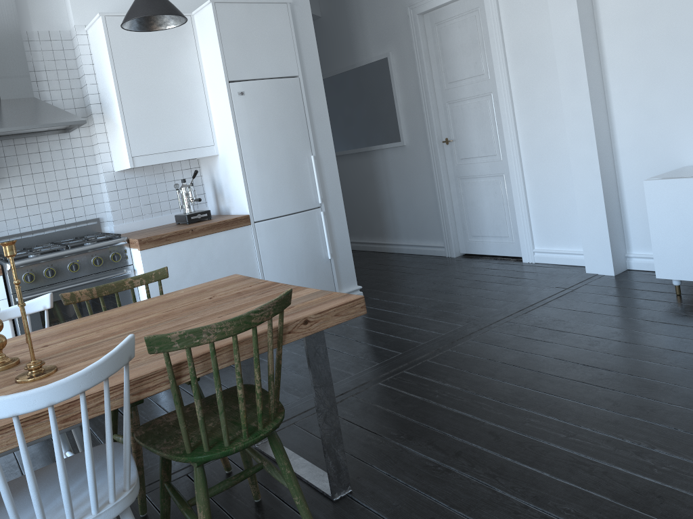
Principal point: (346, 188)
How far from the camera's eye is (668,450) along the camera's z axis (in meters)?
2.08

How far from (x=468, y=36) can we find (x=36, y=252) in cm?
381

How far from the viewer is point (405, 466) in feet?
7.41

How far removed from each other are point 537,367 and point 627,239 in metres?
1.87

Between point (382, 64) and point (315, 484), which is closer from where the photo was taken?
point (315, 484)

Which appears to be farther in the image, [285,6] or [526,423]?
[285,6]

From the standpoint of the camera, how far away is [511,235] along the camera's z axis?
17.3ft

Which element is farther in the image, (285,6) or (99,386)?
(285,6)

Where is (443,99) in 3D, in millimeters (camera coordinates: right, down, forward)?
(919, -843, 5641)

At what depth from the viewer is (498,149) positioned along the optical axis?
5235 millimetres

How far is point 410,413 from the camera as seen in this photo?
2687 millimetres

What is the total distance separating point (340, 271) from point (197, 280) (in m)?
1.20

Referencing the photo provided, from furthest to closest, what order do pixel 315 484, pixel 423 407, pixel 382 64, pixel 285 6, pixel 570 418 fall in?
pixel 382 64 > pixel 285 6 > pixel 423 407 > pixel 570 418 > pixel 315 484

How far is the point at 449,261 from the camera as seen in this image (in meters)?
5.67

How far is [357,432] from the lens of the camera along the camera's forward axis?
8.49 feet

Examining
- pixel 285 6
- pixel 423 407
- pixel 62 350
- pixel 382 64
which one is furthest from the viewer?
pixel 382 64

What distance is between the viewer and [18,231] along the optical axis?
407 cm

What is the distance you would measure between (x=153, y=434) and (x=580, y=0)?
12.6 feet

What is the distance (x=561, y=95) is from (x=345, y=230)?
1.91m

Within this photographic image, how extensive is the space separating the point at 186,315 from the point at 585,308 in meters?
2.56

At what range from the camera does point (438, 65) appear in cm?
562

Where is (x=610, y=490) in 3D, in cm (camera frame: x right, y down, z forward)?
(85, 97, 192)

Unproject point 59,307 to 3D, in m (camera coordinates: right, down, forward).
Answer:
(-1.73, 0.72, 3.60)
